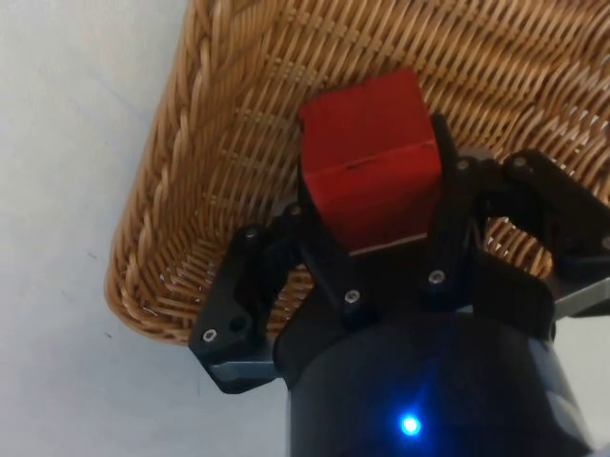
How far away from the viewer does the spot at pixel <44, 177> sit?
11.4 inches
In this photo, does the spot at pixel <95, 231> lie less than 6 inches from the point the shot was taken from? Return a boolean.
False
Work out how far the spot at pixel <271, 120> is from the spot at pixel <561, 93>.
5.1 inches
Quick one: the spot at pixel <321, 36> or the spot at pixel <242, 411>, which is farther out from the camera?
The spot at pixel <242, 411>
